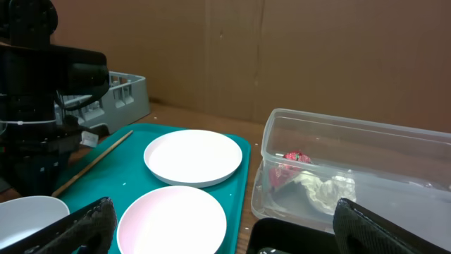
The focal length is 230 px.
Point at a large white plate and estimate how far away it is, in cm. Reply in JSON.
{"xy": [193, 157], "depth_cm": 45.2}
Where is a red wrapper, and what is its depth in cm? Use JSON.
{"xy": [282, 173], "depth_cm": 30.2}
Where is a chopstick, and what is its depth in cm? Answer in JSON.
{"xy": [61, 189], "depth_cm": 35.7}
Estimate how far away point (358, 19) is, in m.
0.472
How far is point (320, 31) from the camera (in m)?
0.504
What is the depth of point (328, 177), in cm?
27.8
